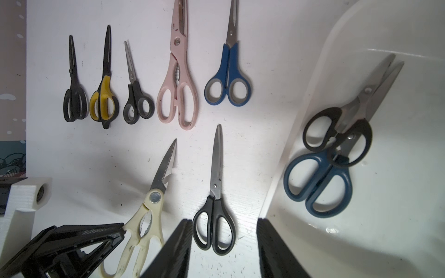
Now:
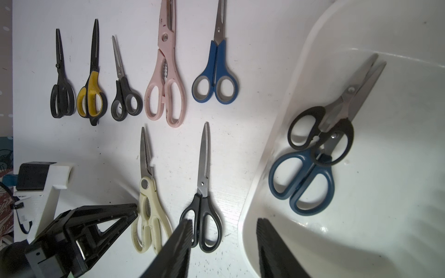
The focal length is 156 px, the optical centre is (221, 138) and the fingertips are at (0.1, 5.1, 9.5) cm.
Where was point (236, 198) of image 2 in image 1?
[250, 200]
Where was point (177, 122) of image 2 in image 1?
[190, 125]
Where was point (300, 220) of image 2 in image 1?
[316, 223]
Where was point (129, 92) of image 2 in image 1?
[141, 96]
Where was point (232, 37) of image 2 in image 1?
[244, 40]
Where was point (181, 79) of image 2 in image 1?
[193, 82]
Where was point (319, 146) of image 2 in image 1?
[335, 148]
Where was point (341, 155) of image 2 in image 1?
[359, 157]
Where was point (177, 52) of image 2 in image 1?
[189, 55]
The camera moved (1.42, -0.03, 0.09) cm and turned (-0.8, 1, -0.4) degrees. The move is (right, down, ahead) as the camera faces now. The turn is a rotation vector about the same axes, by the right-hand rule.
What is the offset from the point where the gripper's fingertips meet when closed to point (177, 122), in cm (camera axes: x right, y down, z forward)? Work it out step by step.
In image 1: (190, 125)
Lens distortion: small
With the camera's turn undone = (190, 125) rotated by (0.8, -1, 0.4) degrees = (187, 123)
Parallax in x = 187 - 177 = 10 px
Pixels from centre = 187 - 221 = -34 px
Depth = (focal length × move right - pixels from centre × move ahead) / parallax = (156 × 1.42 - (-34) × 0.09) / 10 = (221.52 - (-3.06)) / 10 = 224.58 / 10 = 22.5 cm
Right of the camera ≈ -6.3 cm
Down from the camera ≈ -2.0 cm
From the fingertips = (right, down, depth) - fingertips = (-6.3, -2.0, 22.5) - (0.1, 5.1, 9.5) = (-6.4, -7.1, 13.0) cm
Between the fingers? no
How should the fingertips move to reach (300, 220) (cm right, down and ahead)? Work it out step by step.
In image 1: (316, 223)
Lens distortion: small
With the camera's turn undone = (316, 223) rotated by (0.8, -1, 0.4) degrees = (311, 220)
Parallax in x = 311 - 300 = 11 px
Pixels from centre = 311 - 221 = 90 px
Depth = (focal length × move right - pixels from centre × move ahead) / parallax = (156 × 1.42 - 90 × 0.09) / 11 = (221.52 - 8.1) / 11 = 213.42 / 11 = 19.4 cm
Right of the camera ≈ 9.7 cm
Down from the camera ≈ 9.6 cm
From the fingertips = (right, down, depth) - fingertips = (9.7, 9.6, 19.4) - (0.1, 5.1, 9.5) = (9.6, 4.5, 9.9) cm
Between the fingers? no
